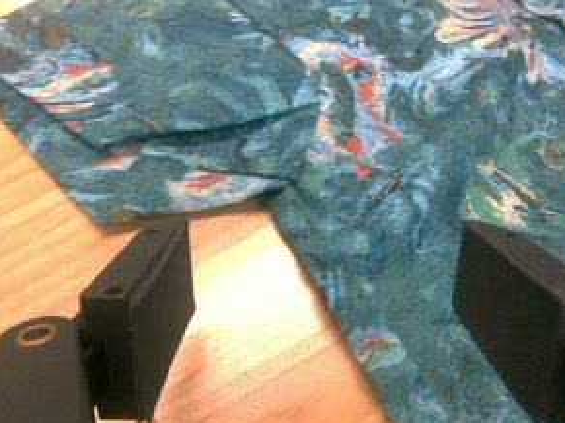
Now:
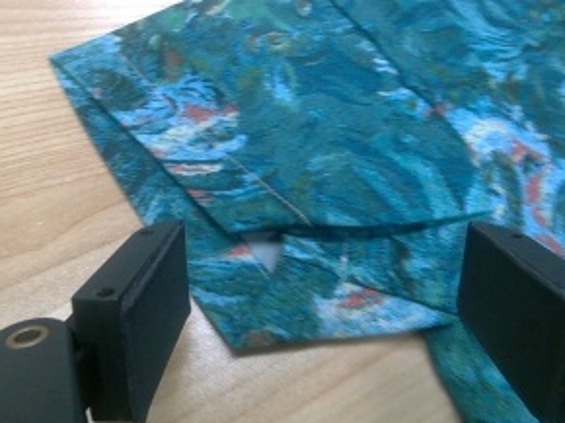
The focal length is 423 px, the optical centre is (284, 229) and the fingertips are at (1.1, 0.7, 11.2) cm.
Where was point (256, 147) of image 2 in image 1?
[126, 88]
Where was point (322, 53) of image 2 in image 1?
[184, 14]
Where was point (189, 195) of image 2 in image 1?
[66, 126]
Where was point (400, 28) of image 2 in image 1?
out of view
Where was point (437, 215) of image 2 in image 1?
[269, 111]
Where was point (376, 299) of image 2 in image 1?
[220, 178]
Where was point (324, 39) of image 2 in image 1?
[185, 3]
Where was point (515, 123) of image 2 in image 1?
[349, 44]
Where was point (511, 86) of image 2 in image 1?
[356, 23]
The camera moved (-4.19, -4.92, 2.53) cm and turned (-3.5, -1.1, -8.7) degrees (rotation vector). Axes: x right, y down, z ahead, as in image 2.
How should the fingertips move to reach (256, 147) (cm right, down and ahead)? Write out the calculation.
Match in image 1: (126, 88)
Lens distortion: small
With the camera's turn undone = (126, 88) rotated by (3.5, 1.1, 8.7) degrees = (157, 37)
Disparity in y = 37 - 147 = -110 px
Pixels from centre = 37 - 229 = -192 px
Depth = (focal length × move down - pixels from centre × move ahead) / disparity = (423 × (-4.92) - (-192) × 2.53) / (-110) = (-2081.16 - (-485.76)) / (-110) = -1595.4 / (-110) = 14.5 cm
Right of the camera = (x - centre x) × depth / focal length = (256 - 284) × 14.5 / 423 = -1.0 cm
Down from the camera = (y - centre y) × depth / focal length = (147 - 229) × 14.5 / 423 = -2.8 cm
Offset = (right, down, depth) - fingertips = (-1.0, -2.8, 14.5) - (1.1, 0.7, 11.2) = (-2.1, -3.5, 3.3) cm
Between the fingers? no
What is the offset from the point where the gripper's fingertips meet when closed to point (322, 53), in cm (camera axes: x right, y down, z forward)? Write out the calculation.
Match in image 1: (184, 14)
Lens distortion: small
With the camera's turn undone = (184, 14) rotated by (3.5, 1.1, 8.7) degrees = (226, -31)
Disparity in x = 226 - 322 = -96 px
Pixels from centre = 226 - 284 = -58 px
Depth = (focal length × move right - pixels from centre × move ahead) / disparity = (423 × (-4.19) - (-58) × 2.53) / (-96) = (-1772.37 - (-146.74)) / (-96) = -1625.63 / (-96) = 16.9 cm
Right of the camera = (x - centre x) × depth / focal length = (322 - 284) × 16.9 / 423 = 1.5 cm
Down from the camera = (y - centre y) × depth / focal length = (53 - 229) × 16.9 / 423 = -7.0 cm
Offset = (right, down, depth) - fingertips = (1.5, -7.0, 16.9) - (1.1, 0.7, 11.2) = (0.4, -7.7, 5.7) cm
Between the fingers? no
